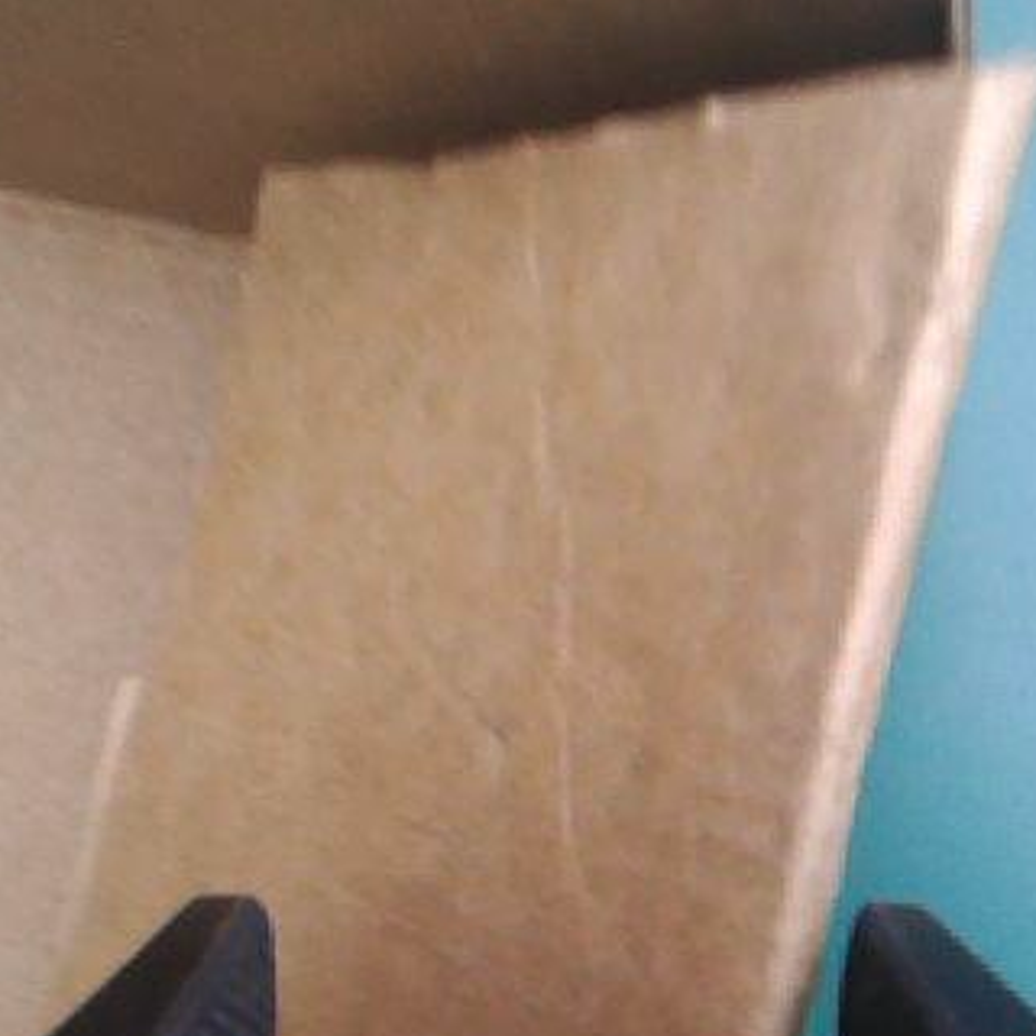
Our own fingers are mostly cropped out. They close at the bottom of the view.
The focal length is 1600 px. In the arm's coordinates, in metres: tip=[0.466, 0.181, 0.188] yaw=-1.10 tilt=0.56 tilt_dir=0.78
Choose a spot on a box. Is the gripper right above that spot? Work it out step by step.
Box: pixel (176, 396)
Going straight down, the gripper lands at: (677, 950)
Offset right in the picture ≈ -0.074 m
Offset up in the picture ≈ 0.078 m
Picture right, in the arm's axes = (cos(yaw), sin(yaw)) = (cos(-1.10), sin(-1.10)) = (0.454, -0.891)
Picture up, in the arm's axes = (-sin(yaw), cos(yaw)) = (0.891, 0.454)
Move = offset right × picture right + offset up × picture up = -0.074 × (0.454, -0.891) + 0.078 × (0.891, 0.454) = (0.036, 0.101) m
Target = tip + move = (0.466, 0.181) + (0.036, 0.101) = (0.502, 0.282) m
Length of the move = √(0.036² + 0.101²) = 0.107 m
Lined up (within 0.02 m)? 0.107 ≥ 0.02, so no
